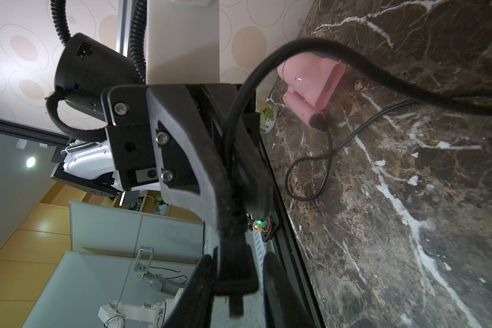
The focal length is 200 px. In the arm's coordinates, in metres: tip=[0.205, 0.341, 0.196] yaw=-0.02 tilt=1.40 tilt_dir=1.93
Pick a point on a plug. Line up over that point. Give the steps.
Plug: at (234, 276)
Spot straight below the gripper: (457, 290)
Gap right in the image ≈ 0.014 m, ignoring height (the point only appears left of the landing spot because of the viewpoint)
Gap up in the image ≈ -0.008 m, ignoring height (the point only appears above the landing spot because of the viewpoint)
Image right, in the arm's axes = (cos(yaw), sin(yaw)) = (cos(-0.02), sin(-0.02)) = (1.000, -0.020)
Image up, in the arm's axes = (-sin(yaw), cos(yaw)) = (0.020, 1.000)
Move = gap right × image right + gap up × image up = 0.014 × (1.000, -0.020) + (-0.008) × (0.020, 1.000) = (0.014, -0.008) m
Target = tip + move = (0.205, 0.341) + (0.014, -0.008) = (0.219, 0.333) m
Length of the move = √(0.014² + (-0.008)²) = 0.016 m
Lined up before moving (within 0.02 m)? 0.016 < 0.02, so yes
